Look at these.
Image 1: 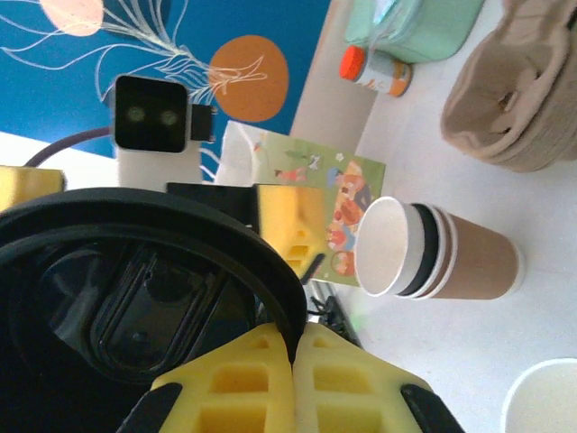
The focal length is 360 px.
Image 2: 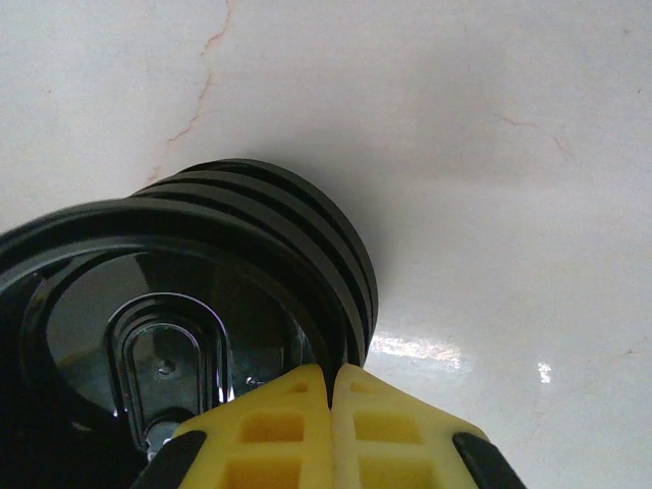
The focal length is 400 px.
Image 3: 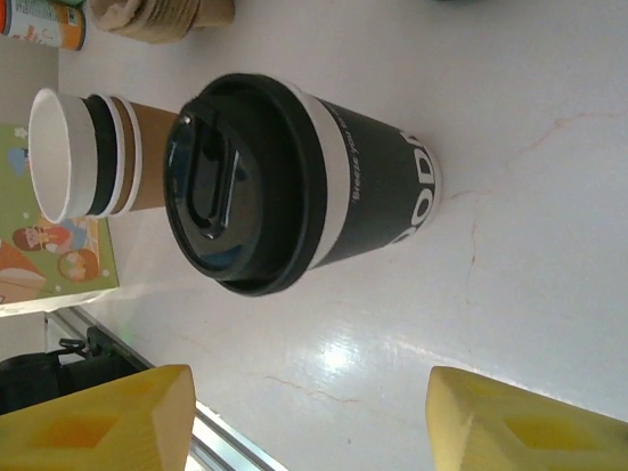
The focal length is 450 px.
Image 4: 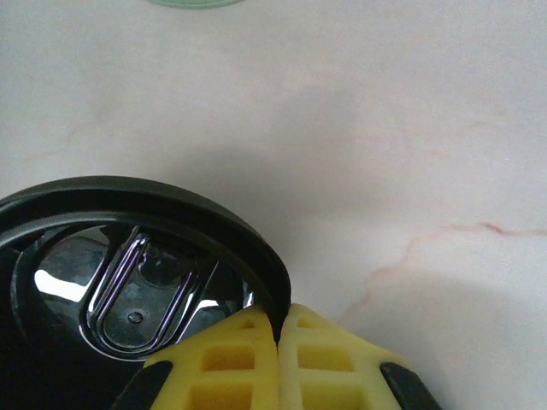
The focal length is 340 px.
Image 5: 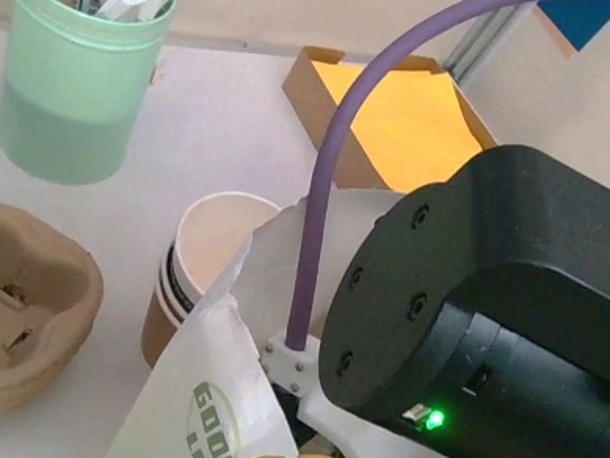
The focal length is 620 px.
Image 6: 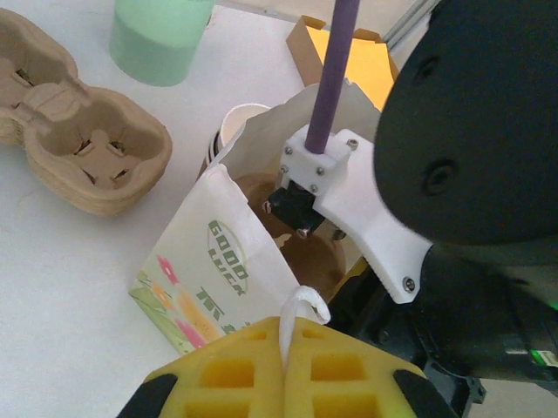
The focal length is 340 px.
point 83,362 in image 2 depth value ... 0.100 metres
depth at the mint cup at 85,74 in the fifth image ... 0.411 metres
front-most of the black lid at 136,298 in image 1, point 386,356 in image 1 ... the black lid at 136,298 in image 1
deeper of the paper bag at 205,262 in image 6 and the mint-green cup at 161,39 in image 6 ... the mint-green cup
